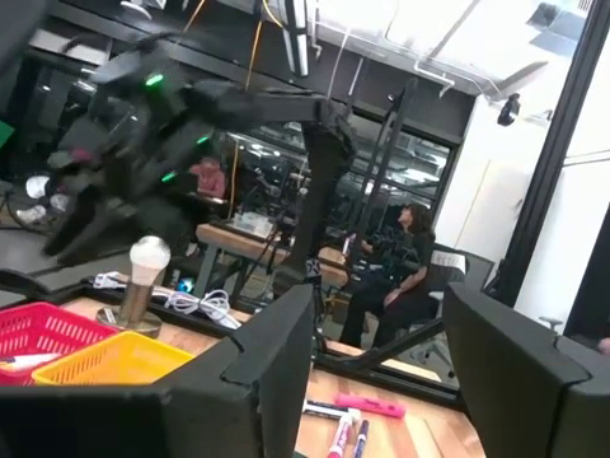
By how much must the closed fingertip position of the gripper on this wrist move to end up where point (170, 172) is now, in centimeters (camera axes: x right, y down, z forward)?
(-16.4, -8.1, 35.2)

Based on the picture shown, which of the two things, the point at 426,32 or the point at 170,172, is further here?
the point at 426,32

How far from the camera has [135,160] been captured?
43.0 cm

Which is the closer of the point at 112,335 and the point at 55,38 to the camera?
the point at 112,335

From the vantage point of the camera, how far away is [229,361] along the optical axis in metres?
0.066

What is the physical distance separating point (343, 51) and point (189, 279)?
2970mm

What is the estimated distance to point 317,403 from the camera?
1.921ft

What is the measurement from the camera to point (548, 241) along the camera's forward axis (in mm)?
3577

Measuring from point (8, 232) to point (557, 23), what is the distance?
15.324ft

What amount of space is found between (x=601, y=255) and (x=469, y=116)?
2183 millimetres

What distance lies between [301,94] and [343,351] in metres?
0.503

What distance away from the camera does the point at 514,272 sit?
2.364 ft

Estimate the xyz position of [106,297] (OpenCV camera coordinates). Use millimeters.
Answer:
(-350, 121, 762)

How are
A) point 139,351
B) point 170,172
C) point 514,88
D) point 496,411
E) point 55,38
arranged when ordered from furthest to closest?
point 55,38, point 514,88, point 139,351, point 170,172, point 496,411

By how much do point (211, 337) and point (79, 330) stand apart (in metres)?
0.248

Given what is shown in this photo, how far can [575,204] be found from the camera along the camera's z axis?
3.534 m

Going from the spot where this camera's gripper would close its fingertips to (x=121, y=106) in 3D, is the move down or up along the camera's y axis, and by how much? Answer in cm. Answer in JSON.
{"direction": "up", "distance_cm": 14.3}

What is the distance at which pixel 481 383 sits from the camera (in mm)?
82

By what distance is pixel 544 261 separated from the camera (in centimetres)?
355.5

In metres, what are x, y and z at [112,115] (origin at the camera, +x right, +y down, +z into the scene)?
(-0.190, -0.113, 0.429)

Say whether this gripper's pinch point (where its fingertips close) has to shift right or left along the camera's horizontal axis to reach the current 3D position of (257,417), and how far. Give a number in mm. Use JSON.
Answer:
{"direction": "left", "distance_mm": 28}

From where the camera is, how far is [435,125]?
4.427 metres

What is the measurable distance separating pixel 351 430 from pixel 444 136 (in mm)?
4312

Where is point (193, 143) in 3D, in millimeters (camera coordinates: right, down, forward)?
(-125, -98, 484)

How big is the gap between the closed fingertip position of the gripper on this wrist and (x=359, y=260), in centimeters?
255.3

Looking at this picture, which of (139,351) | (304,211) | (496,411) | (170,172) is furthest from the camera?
(304,211)

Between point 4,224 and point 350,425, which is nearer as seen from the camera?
point 350,425
